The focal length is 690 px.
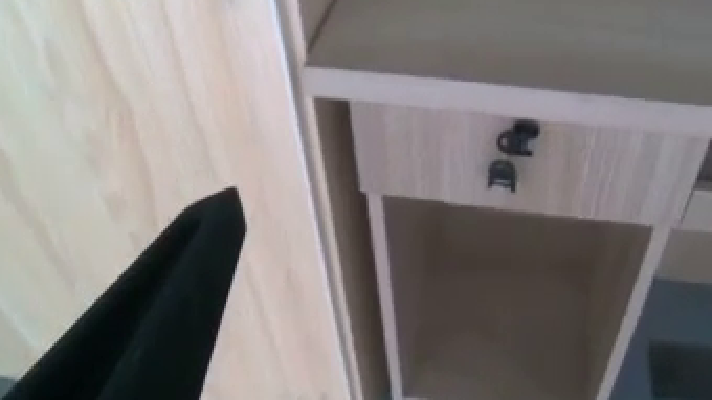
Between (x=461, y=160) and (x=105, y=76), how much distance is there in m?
0.27

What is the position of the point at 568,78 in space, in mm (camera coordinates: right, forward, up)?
(145, 463, 82)

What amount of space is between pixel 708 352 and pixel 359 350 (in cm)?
55.6

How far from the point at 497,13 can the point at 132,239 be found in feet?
1.27

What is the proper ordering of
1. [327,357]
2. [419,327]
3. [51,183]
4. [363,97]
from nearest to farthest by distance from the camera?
[363,97], [51,183], [327,357], [419,327]

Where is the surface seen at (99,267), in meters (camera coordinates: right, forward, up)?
(-0.249, 0.716, -0.067)

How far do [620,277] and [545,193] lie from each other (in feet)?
0.71

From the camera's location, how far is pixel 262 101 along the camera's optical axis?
51.6 centimetres

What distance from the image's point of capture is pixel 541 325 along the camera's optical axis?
0.90 m

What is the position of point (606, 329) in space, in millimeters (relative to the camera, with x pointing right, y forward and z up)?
(280, 744, -146)

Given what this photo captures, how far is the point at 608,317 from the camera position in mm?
736

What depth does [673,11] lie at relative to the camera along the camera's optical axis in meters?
0.51

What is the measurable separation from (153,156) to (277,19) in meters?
0.18

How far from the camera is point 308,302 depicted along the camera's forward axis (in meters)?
0.68

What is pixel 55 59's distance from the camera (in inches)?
21.08

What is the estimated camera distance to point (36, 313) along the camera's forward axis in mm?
815

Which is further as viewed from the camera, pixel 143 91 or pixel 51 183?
pixel 51 183

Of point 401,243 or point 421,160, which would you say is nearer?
point 421,160

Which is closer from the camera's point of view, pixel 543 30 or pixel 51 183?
pixel 543 30

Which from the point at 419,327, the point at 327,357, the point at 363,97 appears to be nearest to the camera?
the point at 363,97

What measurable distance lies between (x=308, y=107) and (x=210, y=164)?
10.1cm

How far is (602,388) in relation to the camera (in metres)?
0.73

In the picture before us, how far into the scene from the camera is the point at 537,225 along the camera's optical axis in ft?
3.28
